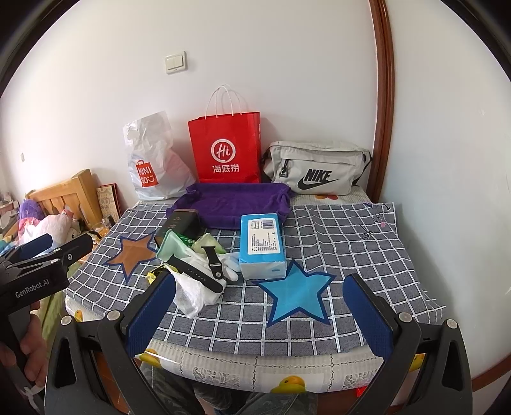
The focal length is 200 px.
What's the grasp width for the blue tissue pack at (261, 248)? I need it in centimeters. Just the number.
8.8

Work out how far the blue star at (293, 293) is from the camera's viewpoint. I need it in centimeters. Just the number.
35.9

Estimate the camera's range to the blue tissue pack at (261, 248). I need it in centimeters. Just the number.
39.1

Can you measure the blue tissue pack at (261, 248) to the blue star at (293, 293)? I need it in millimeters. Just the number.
110

